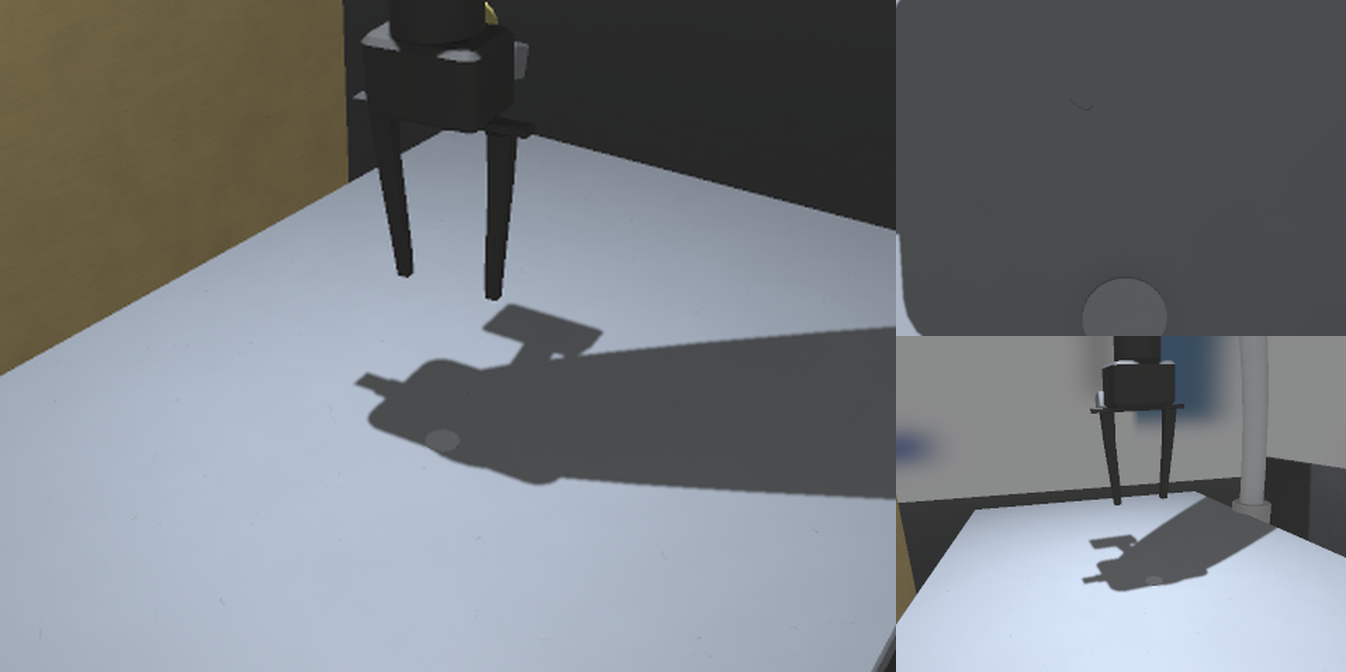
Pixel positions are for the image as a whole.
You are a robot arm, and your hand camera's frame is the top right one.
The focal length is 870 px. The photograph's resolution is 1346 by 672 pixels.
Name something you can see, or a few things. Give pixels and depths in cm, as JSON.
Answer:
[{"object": "coin", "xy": [1123, 317], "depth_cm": 25.1}]

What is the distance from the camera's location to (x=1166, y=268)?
25.1 centimetres

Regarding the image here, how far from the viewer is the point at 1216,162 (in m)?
0.246

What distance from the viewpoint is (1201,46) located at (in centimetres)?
24.0

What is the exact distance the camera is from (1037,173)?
0.242 m

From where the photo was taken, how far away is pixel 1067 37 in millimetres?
236
